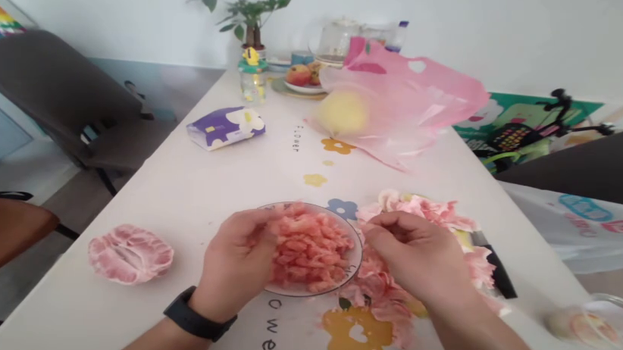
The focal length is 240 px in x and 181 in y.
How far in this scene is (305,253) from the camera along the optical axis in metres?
0.297

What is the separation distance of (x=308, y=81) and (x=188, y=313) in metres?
0.926

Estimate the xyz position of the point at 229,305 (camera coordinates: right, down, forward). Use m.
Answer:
(-0.074, 0.158, 0.183)

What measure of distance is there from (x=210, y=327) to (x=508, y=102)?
1.669 meters

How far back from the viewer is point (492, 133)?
1.566 metres

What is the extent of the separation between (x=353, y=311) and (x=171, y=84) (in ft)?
4.942

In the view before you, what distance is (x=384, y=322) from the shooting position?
0.280 meters

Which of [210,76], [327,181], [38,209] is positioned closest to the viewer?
[327,181]

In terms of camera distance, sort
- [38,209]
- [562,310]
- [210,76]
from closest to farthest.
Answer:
[562,310] → [38,209] → [210,76]

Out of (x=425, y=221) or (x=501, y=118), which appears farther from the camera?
(x=501, y=118)

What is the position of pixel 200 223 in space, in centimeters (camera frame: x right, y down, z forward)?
(-18.4, 10.6, 35.9)

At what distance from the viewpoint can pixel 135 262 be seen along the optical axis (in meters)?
0.261

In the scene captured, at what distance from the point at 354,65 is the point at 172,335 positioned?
79.3 centimetres

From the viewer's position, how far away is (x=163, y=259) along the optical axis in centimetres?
27.6

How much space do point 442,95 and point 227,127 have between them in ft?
1.461

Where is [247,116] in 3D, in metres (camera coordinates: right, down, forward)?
(-0.159, -0.184, 0.610)

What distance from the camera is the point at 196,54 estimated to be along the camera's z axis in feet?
3.798

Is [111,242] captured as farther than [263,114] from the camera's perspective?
No

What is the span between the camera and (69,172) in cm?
132.6

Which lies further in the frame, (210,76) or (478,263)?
(210,76)

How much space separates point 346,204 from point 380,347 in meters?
0.301

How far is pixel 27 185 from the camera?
1.119m

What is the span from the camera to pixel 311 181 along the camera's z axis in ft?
1.703
